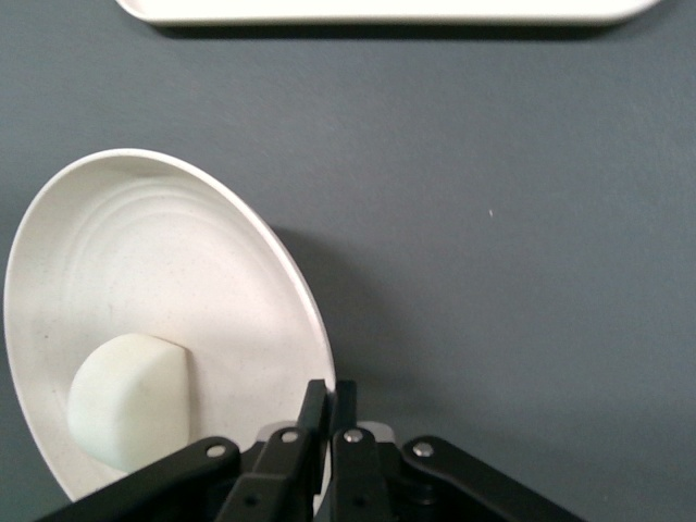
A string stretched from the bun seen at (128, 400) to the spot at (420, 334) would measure 139 millimetres.
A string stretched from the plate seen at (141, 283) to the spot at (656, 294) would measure 243 millimetres.
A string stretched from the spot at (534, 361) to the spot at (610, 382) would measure 37 millimetres.
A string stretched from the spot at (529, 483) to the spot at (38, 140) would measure 361 millimetres.
